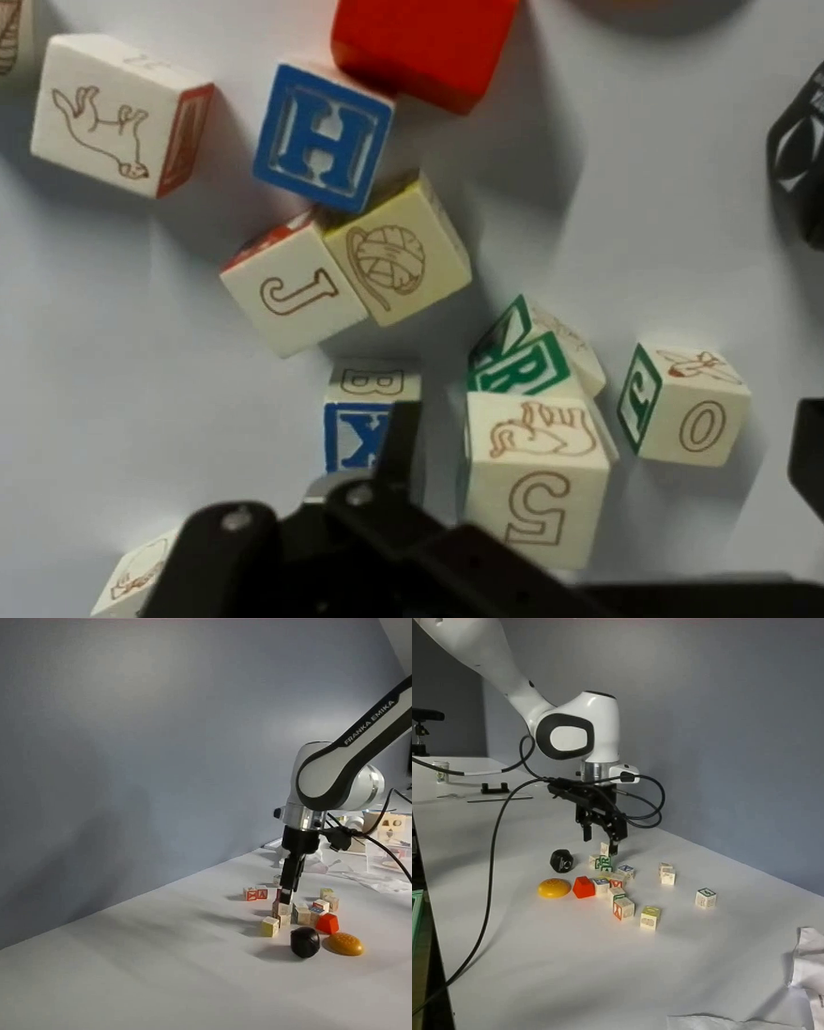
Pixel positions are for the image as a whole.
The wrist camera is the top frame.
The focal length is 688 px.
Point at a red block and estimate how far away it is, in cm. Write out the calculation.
Location: (426, 44)
Endpoints: (332, 57), (501, 57)
Span in the image = 501 - 332 = 169 px
Actual span: about 4.3 cm
Distance = focal length * actual span / span in the image = 688 * 4.3 / 169 = 17.5 cm
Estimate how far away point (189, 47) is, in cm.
18.7
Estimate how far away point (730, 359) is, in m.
0.24
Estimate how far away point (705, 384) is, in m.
0.21
